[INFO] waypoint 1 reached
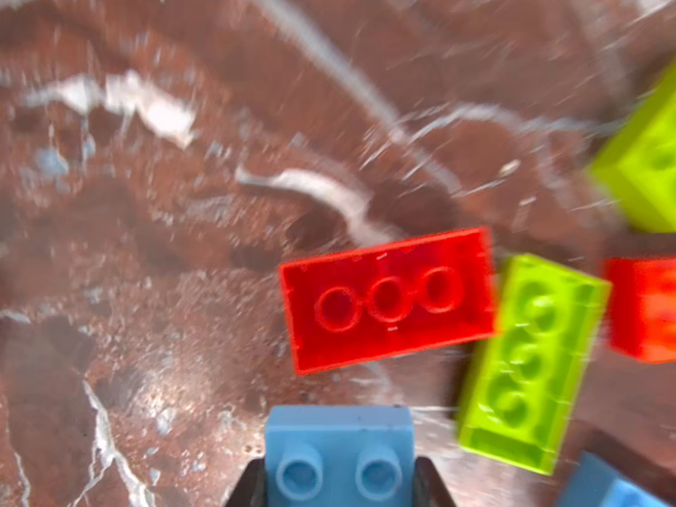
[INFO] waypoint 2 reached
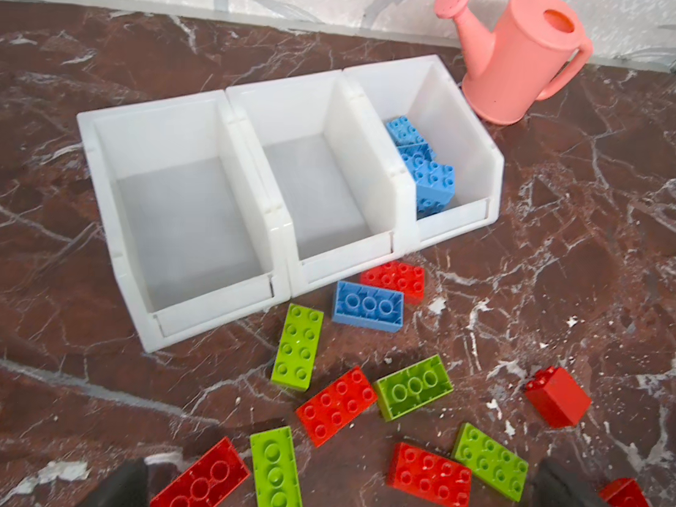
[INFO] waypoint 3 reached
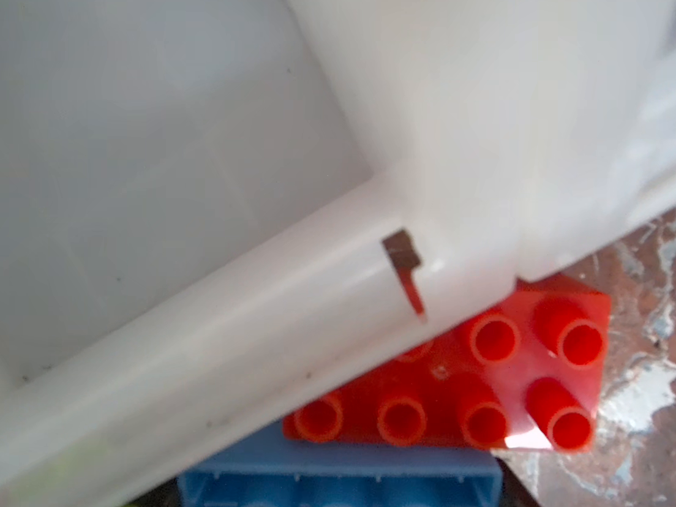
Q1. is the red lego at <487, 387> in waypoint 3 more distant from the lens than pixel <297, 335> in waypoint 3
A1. Yes

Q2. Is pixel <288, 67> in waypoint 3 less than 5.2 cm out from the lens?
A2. No

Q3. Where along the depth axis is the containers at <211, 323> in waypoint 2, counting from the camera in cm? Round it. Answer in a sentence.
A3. It's 33 cm away.

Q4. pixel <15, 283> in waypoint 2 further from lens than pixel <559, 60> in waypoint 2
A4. No

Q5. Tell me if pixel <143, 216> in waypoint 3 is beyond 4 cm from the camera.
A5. Yes

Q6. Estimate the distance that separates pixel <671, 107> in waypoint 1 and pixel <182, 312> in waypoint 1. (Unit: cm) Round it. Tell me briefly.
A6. Around 17 cm, point to point.

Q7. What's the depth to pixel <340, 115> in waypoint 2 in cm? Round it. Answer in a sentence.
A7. Its depth is about 42 cm.

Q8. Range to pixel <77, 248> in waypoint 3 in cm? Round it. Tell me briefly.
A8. 10 cm from the camera.

